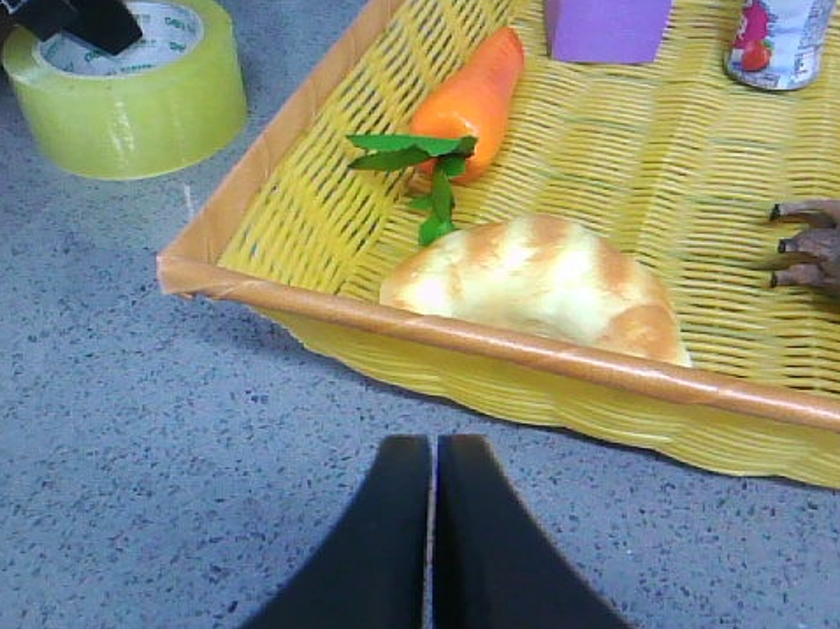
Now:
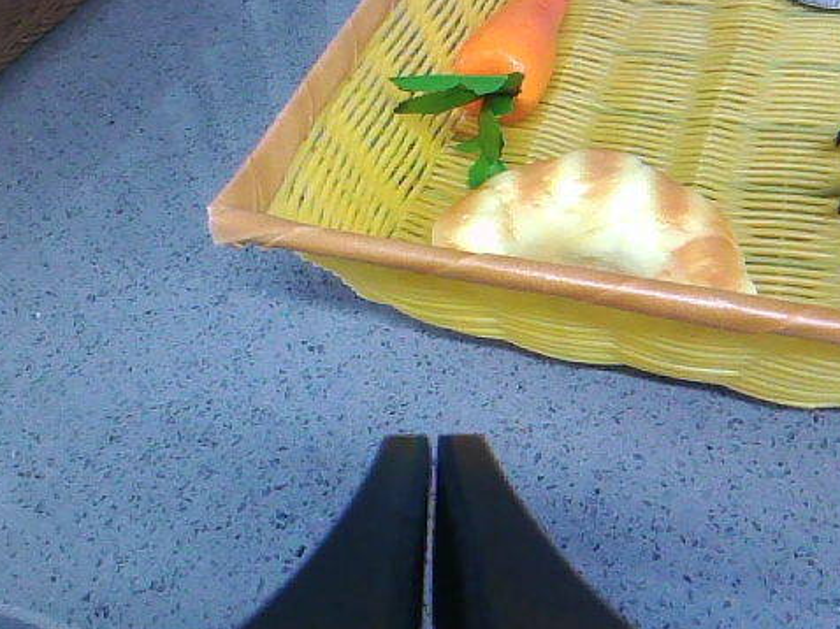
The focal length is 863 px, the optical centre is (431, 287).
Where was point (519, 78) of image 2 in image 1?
[472, 141]
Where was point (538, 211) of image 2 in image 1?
[485, 272]
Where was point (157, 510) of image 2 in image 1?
[87, 560]
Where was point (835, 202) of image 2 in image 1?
[768, 276]
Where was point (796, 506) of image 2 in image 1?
[723, 573]
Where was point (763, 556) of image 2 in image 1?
[690, 621]
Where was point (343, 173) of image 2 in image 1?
[296, 226]
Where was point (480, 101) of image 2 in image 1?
[433, 161]
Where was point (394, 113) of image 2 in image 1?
[349, 168]
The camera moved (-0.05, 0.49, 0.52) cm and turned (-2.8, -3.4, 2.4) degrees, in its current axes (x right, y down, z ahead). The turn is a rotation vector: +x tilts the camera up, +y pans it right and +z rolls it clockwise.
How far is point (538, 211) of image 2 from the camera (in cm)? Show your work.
Same point in image 1: (485, 272)
Lens distortion: small
Without the rotation = (485, 272) rotated by (2.8, 3.4, -2.4) degrees = (535, 226)
Parallax in y = 226 - 211 = 15 px
Pixels from centre = 226 - 287 = -61 px
Depth = (focal length * move down - pixels from centre * move ahead) / parallax = (863 * 0.49 - (-61) * 0.52) / 15 = (422.87 - (-31.72)) / 15 = 454.59 / 15 = 30.3 cm
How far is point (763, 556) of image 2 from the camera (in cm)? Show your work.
Same point in image 1: (690, 621)
Lens distortion: small
Without the rotation = (690, 621) rotated by (2.8, 3.4, -2.4) degrees = (755, 567)
Parallax in y = 567 - 556 = 11 px
Pixels from centre = 567 - 287 = 280 px
Depth = (focal length * move down - pixels from centre * move ahead) / parallax = (863 * 0.49 - 280 * 0.52) / 11 = (422.87 - 145.6) / 11 = 277.27 / 11 = 25.2 cm
